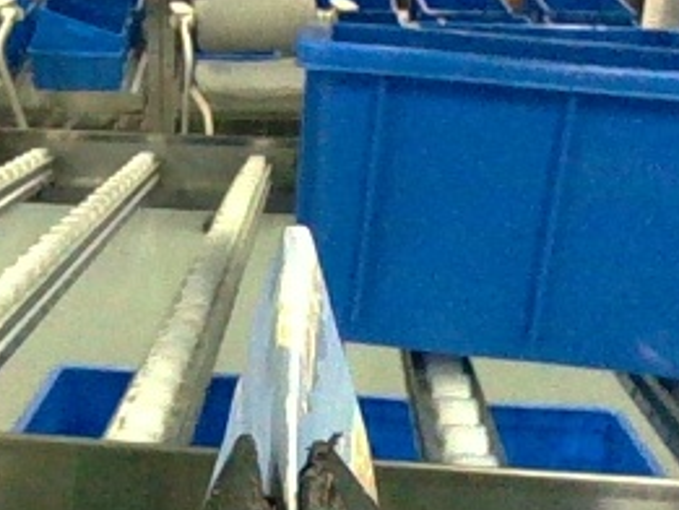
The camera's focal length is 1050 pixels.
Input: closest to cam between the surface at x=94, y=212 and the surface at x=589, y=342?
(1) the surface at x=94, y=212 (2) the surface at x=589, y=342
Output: (2)
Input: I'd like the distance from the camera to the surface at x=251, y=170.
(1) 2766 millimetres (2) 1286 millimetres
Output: (2)
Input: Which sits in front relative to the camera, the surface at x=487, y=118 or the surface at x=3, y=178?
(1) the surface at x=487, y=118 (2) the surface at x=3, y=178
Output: (1)
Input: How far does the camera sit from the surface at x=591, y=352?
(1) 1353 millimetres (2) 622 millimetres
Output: (2)
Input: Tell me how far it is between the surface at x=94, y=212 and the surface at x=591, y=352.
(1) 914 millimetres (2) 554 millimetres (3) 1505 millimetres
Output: (2)
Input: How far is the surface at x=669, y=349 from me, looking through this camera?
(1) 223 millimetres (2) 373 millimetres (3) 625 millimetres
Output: (3)
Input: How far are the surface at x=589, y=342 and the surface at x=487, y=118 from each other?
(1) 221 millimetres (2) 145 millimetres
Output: (2)
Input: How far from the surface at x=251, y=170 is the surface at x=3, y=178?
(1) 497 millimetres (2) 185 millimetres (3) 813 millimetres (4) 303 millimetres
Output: (4)
